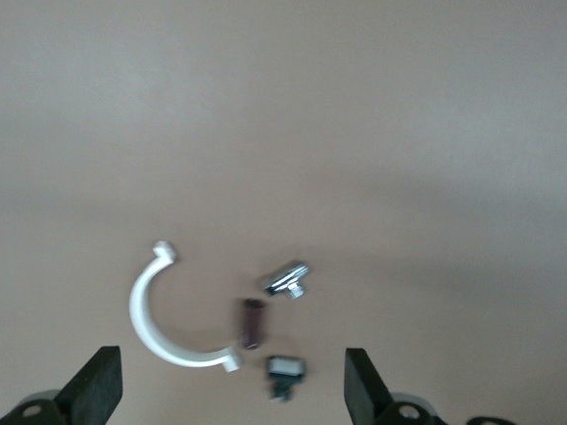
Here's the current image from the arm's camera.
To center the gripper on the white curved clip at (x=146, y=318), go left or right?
Left
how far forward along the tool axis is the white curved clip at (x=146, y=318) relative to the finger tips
347 mm
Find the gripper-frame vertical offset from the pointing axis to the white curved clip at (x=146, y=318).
96 mm down
